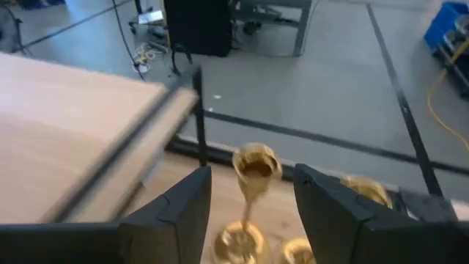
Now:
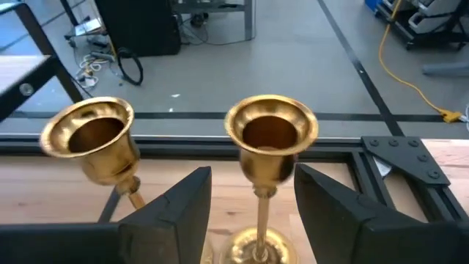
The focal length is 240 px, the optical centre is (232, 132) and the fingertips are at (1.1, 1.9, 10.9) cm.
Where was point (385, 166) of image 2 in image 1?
[414, 216]
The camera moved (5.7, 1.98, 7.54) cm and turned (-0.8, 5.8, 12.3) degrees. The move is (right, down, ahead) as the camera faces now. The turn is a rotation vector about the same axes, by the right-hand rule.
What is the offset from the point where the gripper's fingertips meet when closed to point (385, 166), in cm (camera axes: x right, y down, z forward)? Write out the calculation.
In image 1: (414, 216)
Lens distortion: small
Without the rotation = (414, 216) rotated by (0.8, -5.8, -12.3) degrees = (390, 171)
Parallax in x = 390 - 385 = 5 px, too small to triangulate
Estimated depth: about 24.2 cm
Right of the camera: about 15.6 cm
Down from the camera: about 3.4 cm
Offset = (right, down, depth) - fingertips = (15.6, 3.4, 24.2) - (1.1, 1.9, 10.9) = (14.5, 1.5, 13.3) cm
If I closed now, would that point be between the fingertips? no
